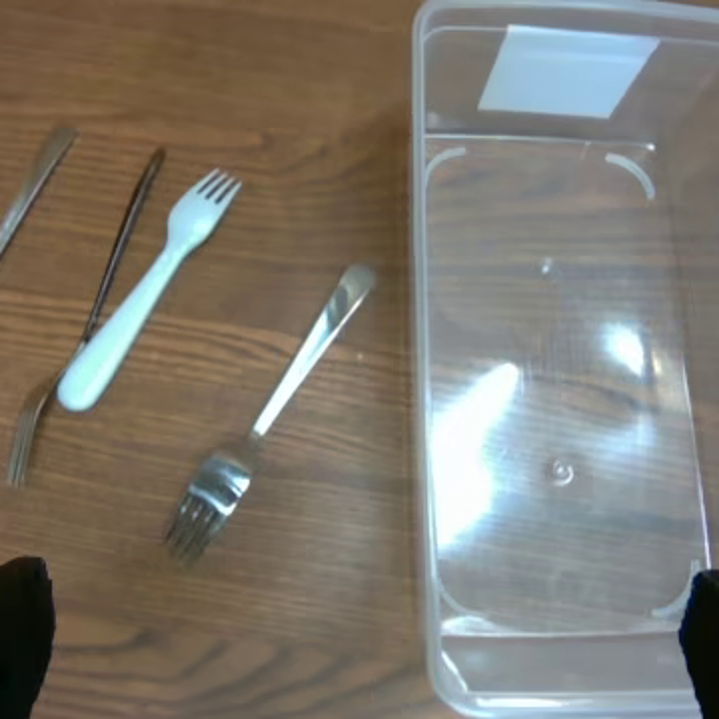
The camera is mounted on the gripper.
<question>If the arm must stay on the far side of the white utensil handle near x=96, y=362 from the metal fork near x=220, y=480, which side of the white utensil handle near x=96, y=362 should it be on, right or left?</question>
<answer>Left</answer>
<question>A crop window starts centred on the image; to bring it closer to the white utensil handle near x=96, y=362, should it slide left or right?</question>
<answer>Left</answer>
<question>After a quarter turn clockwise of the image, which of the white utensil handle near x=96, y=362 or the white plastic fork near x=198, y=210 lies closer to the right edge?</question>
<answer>The white plastic fork</answer>
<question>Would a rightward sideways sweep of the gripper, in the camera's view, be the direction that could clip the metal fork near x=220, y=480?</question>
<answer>No</answer>
